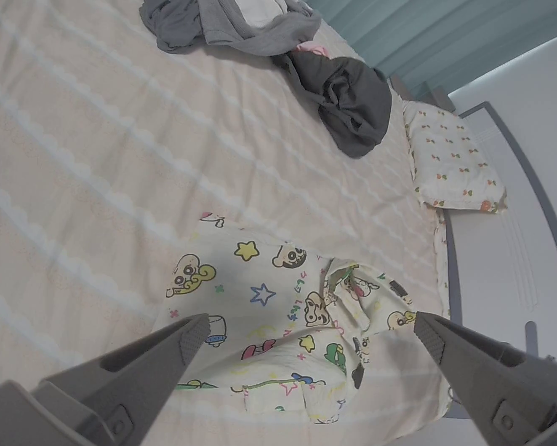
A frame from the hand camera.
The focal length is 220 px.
Next, the distance between the spot at pixel (419, 80) and the spot at pixel (485, 91). In metres, please.
Straight line: 0.464 m.
Can you see whether the spot at pixel (378, 175) or the spot at pixel (256, 41) is farther from the camera?
The spot at pixel (378, 175) is the more distant one.
What is the depth value of the spot at pixel (316, 222) in metres?
0.350 m, roughly.
